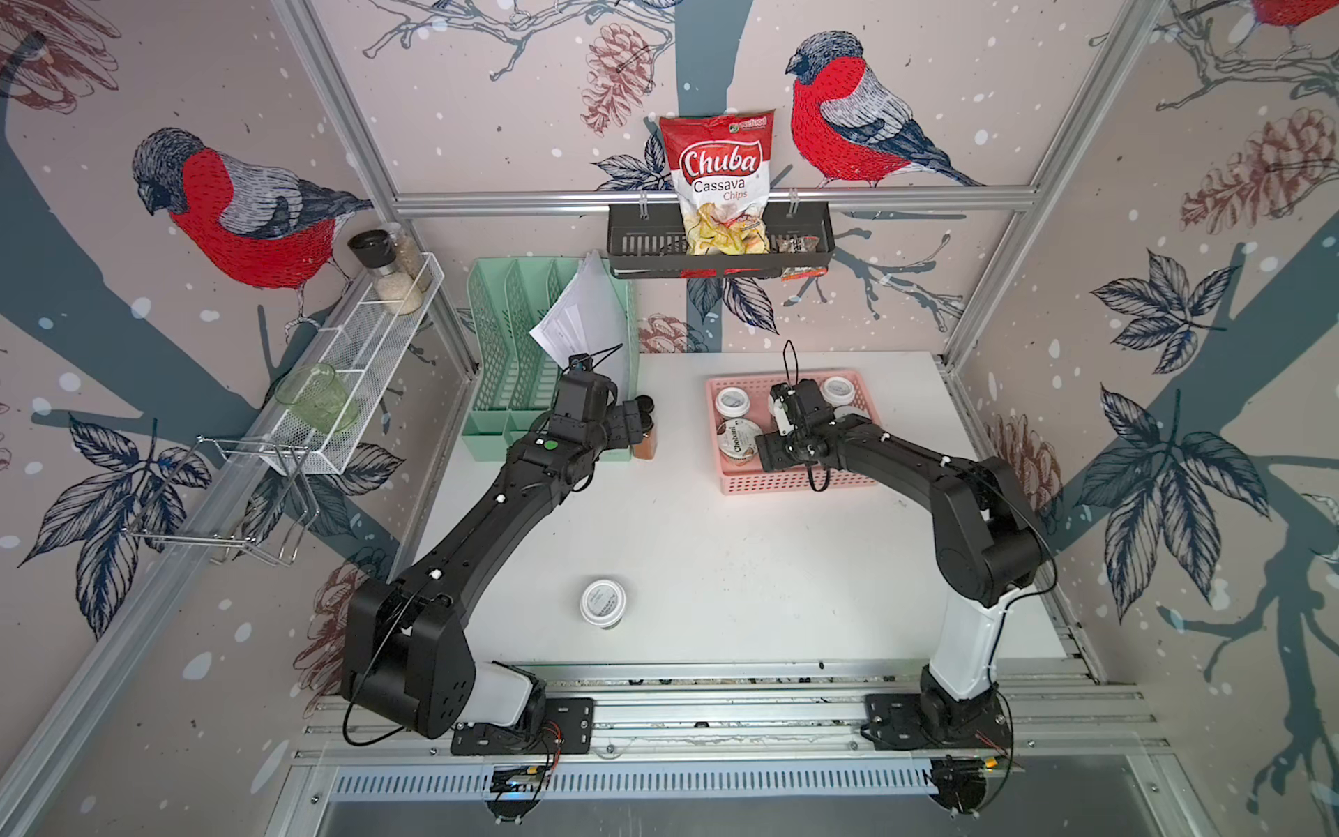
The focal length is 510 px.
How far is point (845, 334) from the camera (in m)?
1.245
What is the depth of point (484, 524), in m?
0.496
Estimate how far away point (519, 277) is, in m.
1.086
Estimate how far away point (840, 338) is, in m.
1.237
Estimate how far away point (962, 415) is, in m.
1.154
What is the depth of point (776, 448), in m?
0.892
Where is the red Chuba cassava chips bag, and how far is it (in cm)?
(722, 216), 87.0 cm
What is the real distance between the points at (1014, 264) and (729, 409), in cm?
65.1
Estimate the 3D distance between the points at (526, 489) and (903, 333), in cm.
102.9
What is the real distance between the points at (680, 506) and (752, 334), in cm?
48.1
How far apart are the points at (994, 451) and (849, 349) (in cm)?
39.4
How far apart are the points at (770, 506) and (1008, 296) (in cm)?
68.5
